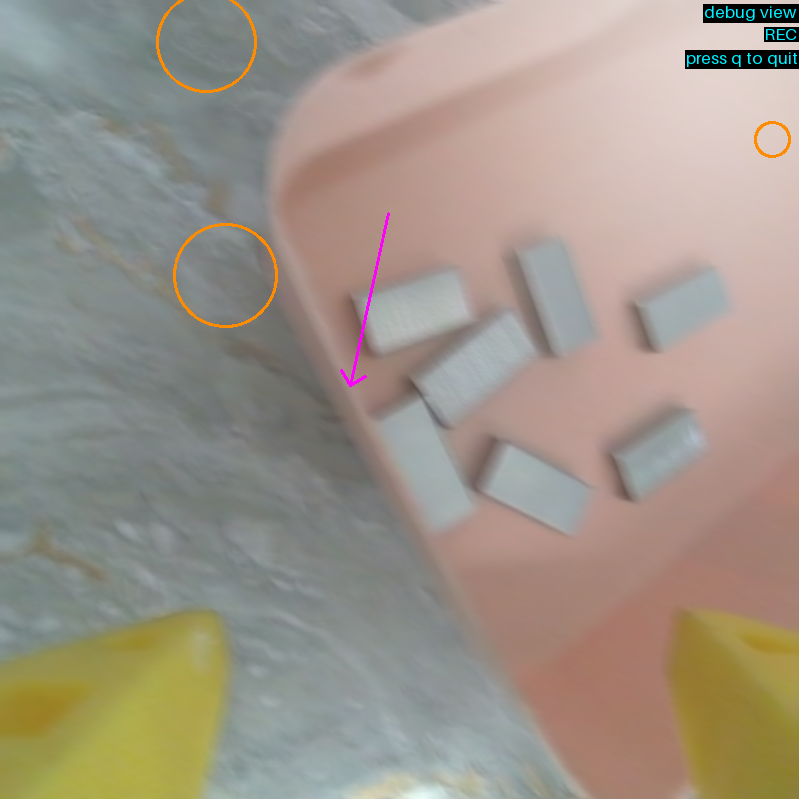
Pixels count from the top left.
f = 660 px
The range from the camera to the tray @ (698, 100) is seventeen centimetres.
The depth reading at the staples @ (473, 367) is fourteen centimetres.
